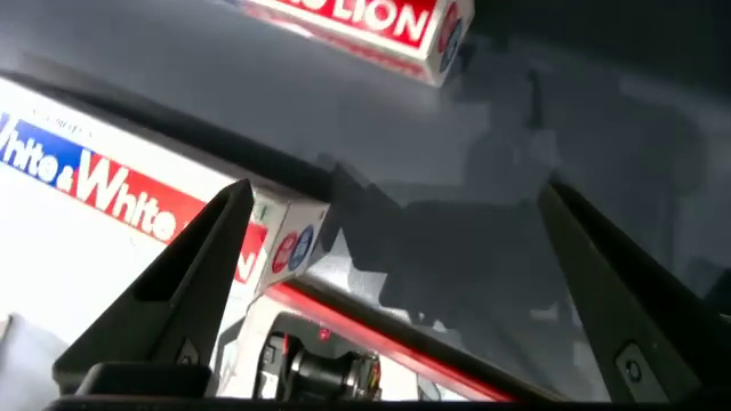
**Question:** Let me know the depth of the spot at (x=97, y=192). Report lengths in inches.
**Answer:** 5.8

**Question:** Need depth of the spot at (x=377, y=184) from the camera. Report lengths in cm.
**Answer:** 17.5

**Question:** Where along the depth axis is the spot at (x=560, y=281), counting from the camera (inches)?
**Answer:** 6.2

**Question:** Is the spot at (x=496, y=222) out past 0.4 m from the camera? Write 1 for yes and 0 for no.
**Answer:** 0

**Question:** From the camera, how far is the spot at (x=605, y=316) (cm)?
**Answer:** 8.5

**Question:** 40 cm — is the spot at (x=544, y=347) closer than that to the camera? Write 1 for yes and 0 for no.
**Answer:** 1

